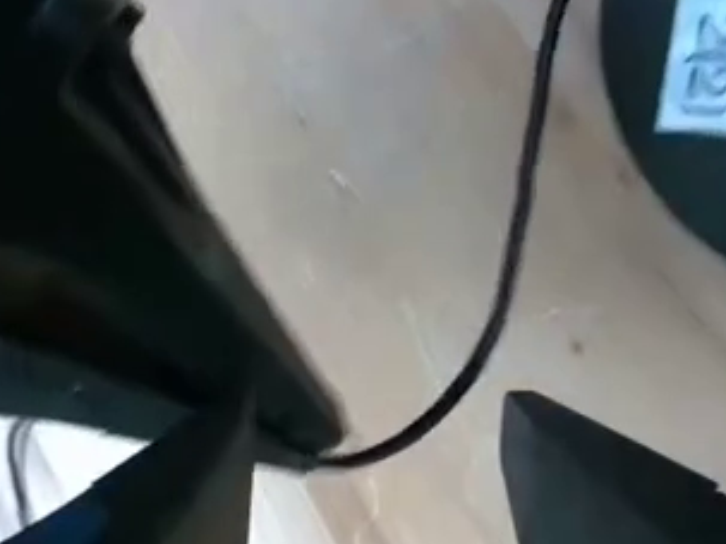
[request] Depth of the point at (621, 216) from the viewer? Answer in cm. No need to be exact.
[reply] I'd estimate 13 cm.
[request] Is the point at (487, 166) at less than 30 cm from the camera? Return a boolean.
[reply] true
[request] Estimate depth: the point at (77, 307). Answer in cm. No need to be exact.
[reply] Depth: 11 cm.
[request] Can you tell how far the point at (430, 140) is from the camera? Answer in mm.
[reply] Depth: 151 mm.
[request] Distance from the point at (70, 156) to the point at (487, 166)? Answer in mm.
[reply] About 81 mm, straight-line.
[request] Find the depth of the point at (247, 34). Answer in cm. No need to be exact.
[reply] Estimated at 17 cm.
